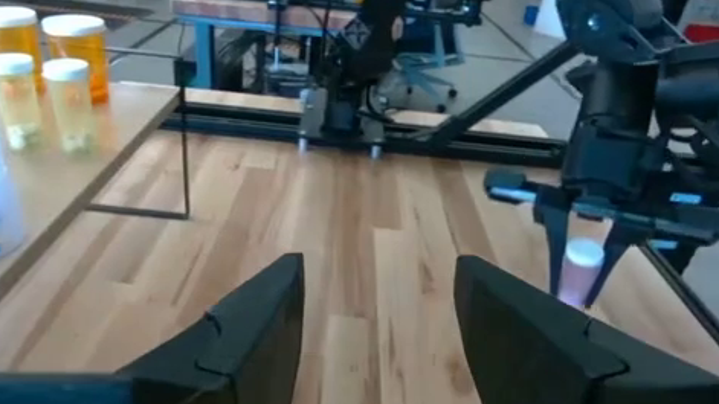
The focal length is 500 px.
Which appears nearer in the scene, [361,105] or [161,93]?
[161,93]

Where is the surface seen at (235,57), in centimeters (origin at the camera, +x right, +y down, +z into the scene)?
(-53.5, -62.6, 210.4)

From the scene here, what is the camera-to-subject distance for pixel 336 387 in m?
0.372

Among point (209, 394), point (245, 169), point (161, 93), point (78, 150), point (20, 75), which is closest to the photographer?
point (209, 394)

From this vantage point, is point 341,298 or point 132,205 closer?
point 341,298

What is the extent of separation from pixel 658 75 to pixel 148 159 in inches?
22.15

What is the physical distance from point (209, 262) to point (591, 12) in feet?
1.296

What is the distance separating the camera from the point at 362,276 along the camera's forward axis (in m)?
0.483

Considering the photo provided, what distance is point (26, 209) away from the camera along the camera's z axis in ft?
0.895

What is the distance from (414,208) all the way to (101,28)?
379 millimetres

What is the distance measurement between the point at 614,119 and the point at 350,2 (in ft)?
4.528

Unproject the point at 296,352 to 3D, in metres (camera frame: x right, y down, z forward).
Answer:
(-0.012, 0.028, 0.093)

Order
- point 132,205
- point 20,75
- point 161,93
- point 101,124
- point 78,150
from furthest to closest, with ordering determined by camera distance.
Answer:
1. point 132,205
2. point 161,93
3. point 101,124
4. point 78,150
5. point 20,75

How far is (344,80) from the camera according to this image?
68.1cm

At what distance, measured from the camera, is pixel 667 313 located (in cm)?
48.8

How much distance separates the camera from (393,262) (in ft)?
1.664

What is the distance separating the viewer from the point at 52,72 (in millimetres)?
303

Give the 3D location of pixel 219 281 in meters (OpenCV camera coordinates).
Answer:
(-0.130, 0.073, 0.454)

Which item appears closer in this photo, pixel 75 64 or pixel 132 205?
pixel 75 64

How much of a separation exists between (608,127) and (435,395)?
24.6 cm

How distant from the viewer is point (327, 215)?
568mm

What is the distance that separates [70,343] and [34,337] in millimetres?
30

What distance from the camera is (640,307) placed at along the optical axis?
49.0 cm
